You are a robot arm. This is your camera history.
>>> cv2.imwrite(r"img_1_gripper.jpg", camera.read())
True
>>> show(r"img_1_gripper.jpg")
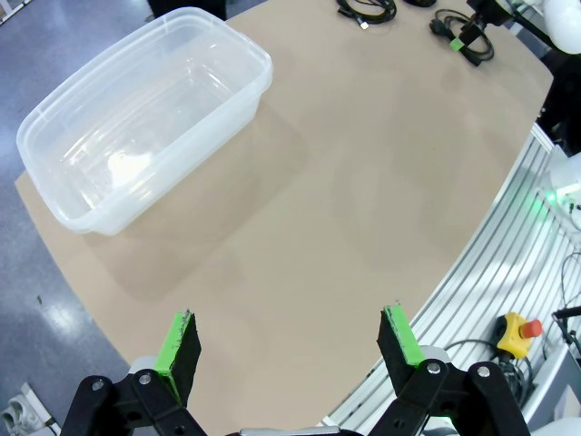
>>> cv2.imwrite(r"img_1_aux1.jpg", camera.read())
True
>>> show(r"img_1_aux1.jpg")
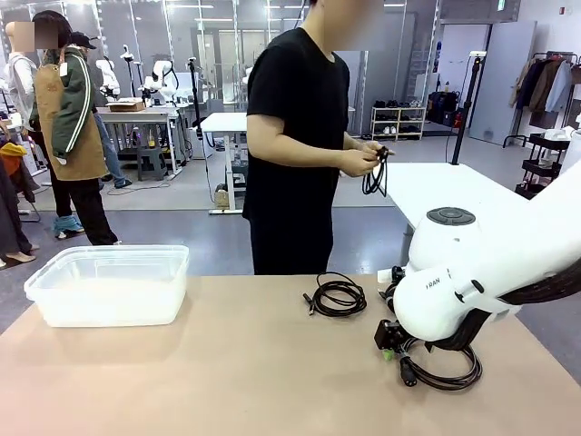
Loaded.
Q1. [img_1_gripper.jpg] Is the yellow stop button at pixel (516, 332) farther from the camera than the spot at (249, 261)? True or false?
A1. True

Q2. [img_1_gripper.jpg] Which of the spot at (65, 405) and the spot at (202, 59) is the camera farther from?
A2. It would be the spot at (65, 405).

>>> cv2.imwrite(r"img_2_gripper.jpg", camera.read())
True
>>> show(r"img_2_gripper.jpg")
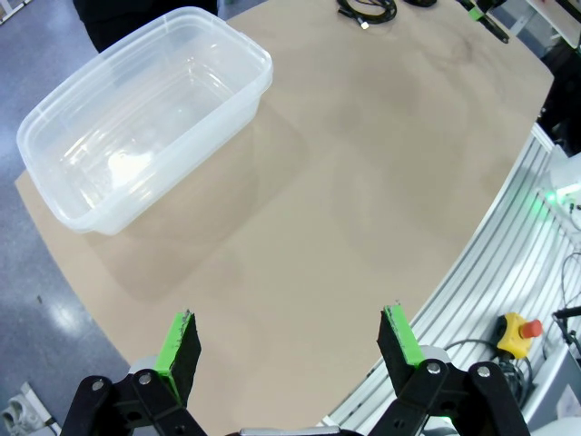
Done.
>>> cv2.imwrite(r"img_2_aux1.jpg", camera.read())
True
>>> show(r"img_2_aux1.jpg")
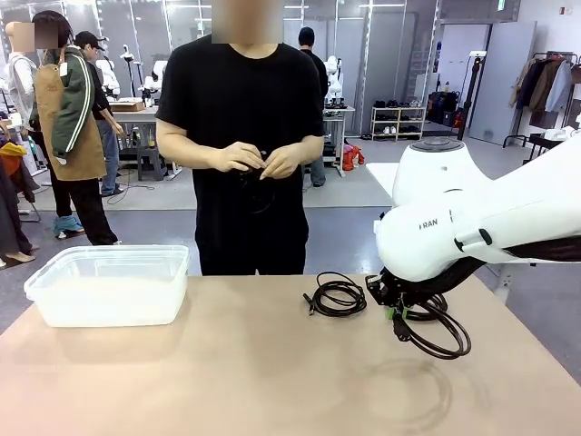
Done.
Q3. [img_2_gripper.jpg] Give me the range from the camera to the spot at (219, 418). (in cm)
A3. I'd estimate 36.7cm.

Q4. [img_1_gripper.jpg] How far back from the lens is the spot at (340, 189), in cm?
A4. Maybe 47.7cm.

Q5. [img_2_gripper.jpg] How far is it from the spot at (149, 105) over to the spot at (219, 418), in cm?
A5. roughly 46.9cm

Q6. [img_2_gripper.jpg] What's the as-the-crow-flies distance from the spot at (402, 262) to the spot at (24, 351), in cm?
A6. Somewhere around 161.2cm.

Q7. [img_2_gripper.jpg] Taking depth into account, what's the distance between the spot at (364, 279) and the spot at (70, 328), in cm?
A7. That's roughly 131.6cm.

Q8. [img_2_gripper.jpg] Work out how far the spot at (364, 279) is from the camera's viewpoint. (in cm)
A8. 44.3cm from the camera.

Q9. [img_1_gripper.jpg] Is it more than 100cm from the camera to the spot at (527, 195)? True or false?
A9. False

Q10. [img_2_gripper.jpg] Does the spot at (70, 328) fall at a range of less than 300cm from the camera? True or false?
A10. True

